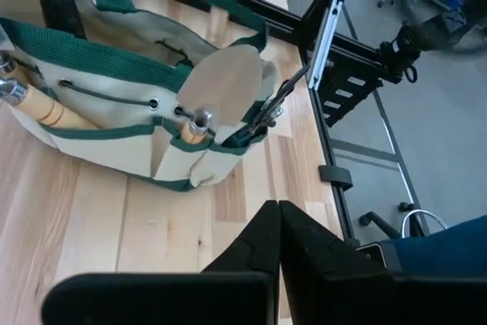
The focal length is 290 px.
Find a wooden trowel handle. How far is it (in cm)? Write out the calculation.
Location: (45, 109)
Endpoints: (50, 126), (63, 105)
Size in the image = √((63 − 50)² + (126 − 105)²) = 25 px
Real size ≈ 1.7 cm
Distance from the camera = focal length × real size ÷ size in the image = 290 × 1.7 ÷ 25 = 19.7 cm
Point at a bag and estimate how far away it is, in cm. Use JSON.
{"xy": [115, 75], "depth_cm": 20.8}
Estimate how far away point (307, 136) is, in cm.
48.7
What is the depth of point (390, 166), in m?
1.979
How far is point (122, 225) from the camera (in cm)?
29.1
